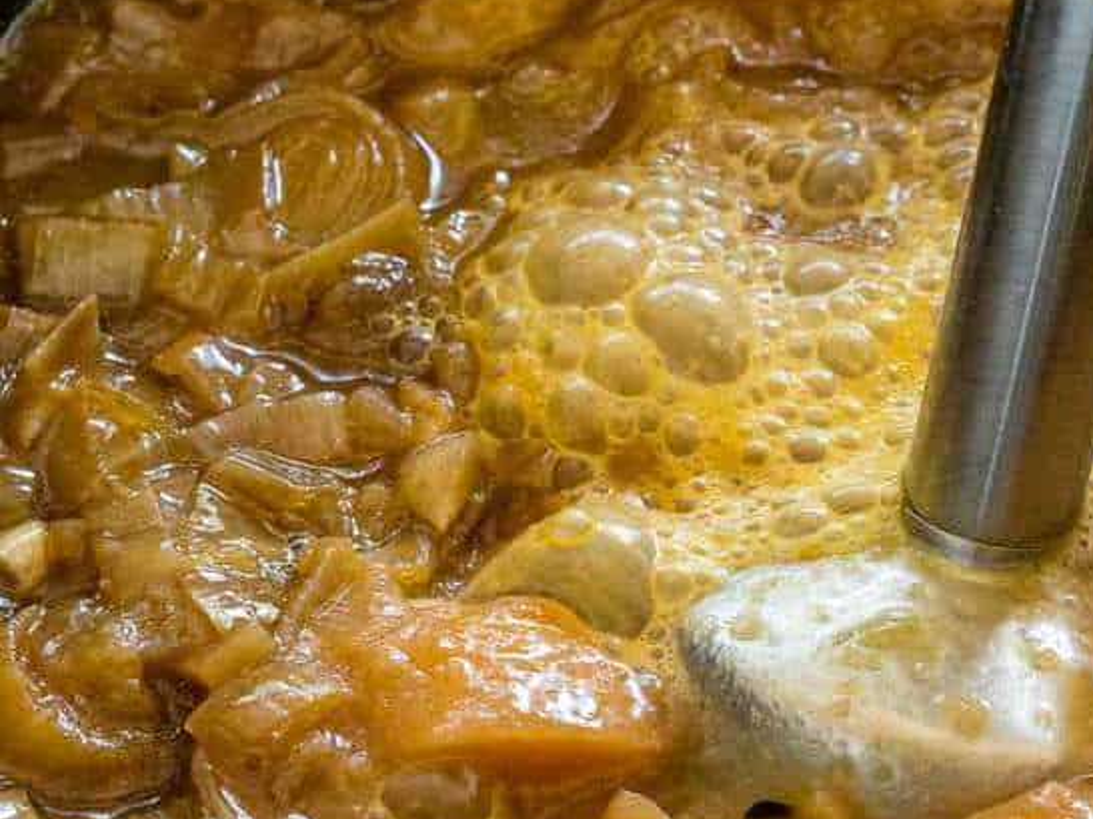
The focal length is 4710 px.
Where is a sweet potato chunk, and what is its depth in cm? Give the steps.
Location: (445, 693)
Edges: (205, 699), (685, 711)
Size in pixels = sqrt((685 - 205)**2 + (711 - 699)**2) = 480 px
True size ~ 6.3 cm
Distance from the camera = focal length * true size / size in pixels = 4710 * 6.3 / 480 = 61.8 cm
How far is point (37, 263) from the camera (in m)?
0.691
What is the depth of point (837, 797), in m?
0.620
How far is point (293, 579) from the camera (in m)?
0.643
